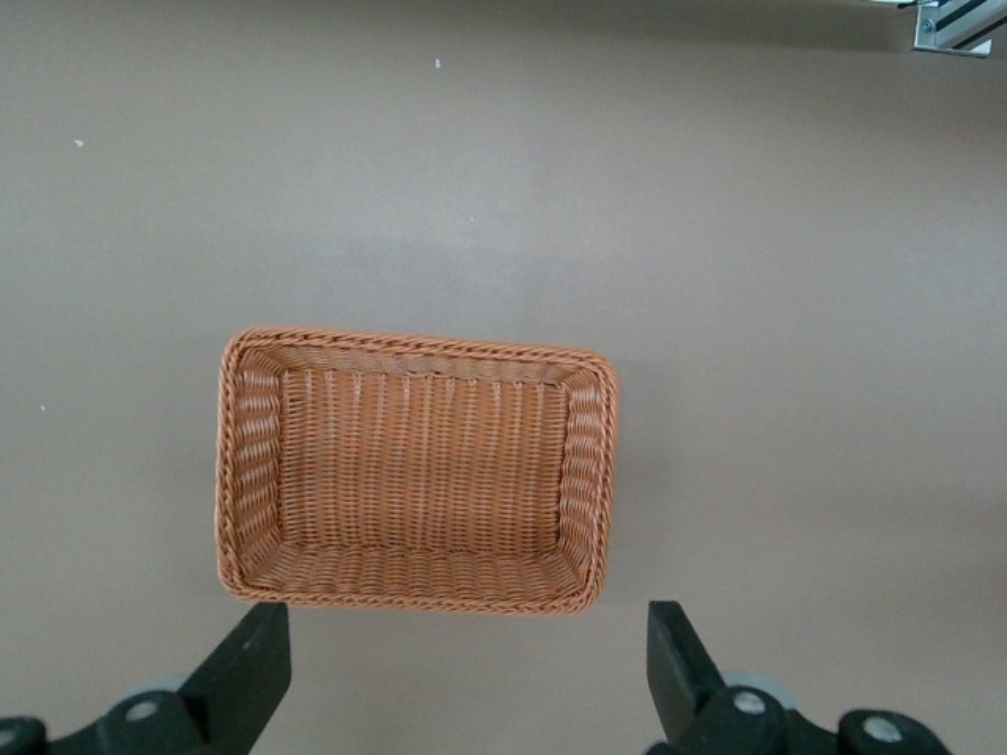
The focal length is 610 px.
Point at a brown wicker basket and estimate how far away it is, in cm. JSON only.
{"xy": [417, 343], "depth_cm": 52.9}
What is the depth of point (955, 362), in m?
0.631
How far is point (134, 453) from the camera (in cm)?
57.7
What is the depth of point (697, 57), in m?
0.581
